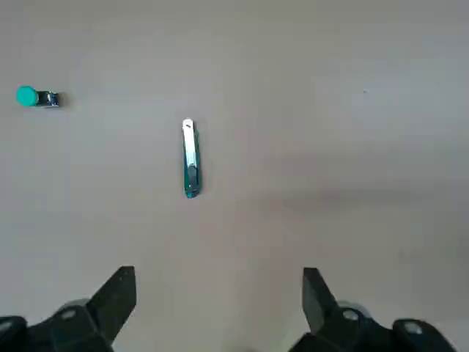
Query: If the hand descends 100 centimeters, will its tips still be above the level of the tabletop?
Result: No.
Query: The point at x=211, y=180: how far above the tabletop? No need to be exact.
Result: 0 centimeters.
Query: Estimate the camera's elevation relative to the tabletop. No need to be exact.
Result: 64 centimeters.
